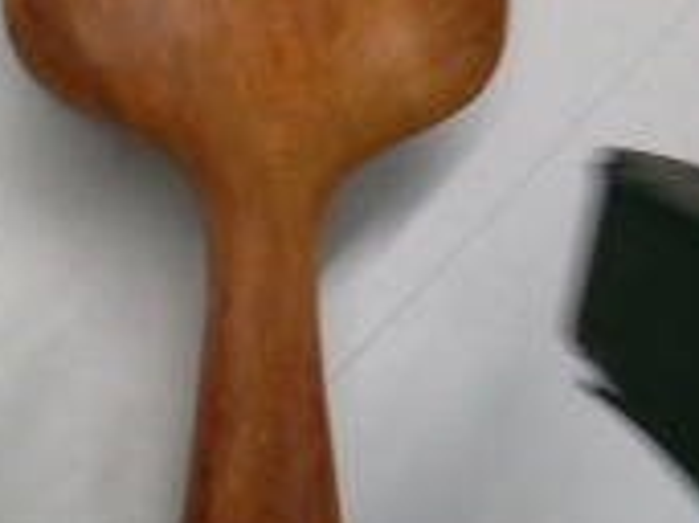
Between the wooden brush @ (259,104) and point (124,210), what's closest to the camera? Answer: the wooden brush @ (259,104)
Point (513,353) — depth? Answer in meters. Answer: 0.173 m
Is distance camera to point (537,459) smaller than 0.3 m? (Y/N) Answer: Y
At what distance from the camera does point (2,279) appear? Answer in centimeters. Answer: 14.8 cm
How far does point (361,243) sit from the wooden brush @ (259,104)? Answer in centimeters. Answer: 4.4 cm
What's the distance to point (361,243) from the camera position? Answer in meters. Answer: 0.170 m
